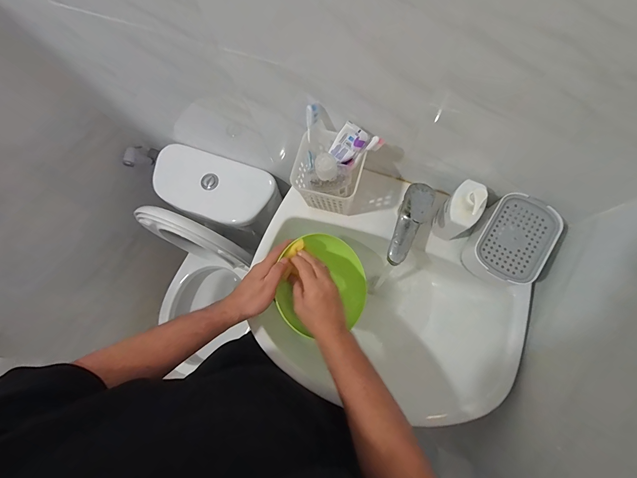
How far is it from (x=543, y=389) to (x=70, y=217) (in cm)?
119.5

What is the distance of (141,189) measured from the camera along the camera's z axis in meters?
1.03

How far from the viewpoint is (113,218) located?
1028 mm

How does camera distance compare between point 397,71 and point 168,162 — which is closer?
point 397,71

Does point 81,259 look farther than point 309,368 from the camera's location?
Yes

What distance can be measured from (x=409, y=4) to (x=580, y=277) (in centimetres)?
44.0

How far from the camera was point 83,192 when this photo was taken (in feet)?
2.98

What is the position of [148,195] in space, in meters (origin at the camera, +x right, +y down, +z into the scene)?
(-0.580, -0.149, 1.062)

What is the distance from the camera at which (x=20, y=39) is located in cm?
48.6

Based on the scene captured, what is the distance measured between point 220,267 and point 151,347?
0.77 metres

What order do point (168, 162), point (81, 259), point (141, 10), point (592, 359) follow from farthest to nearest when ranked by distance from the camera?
1. point (81, 259)
2. point (168, 162)
3. point (141, 10)
4. point (592, 359)

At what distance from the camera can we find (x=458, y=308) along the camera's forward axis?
596 mm

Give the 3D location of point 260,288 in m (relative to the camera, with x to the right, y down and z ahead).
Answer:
(-0.093, 0.079, 0.500)

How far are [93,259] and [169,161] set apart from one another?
0.48 meters

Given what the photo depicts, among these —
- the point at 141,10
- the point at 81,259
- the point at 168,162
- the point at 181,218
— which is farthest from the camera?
the point at 81,259

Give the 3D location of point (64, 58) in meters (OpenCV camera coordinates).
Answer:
(-0.467, -0.332, 0.573)

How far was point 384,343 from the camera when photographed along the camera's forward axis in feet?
2.16

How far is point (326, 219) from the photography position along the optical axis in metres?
0.60

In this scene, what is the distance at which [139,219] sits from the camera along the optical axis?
78.4cm

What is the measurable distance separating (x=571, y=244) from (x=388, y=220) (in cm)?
29.0

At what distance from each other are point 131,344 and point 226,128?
2.035 feet

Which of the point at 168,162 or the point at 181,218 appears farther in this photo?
the point at 168,162

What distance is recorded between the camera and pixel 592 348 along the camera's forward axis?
0.40 m
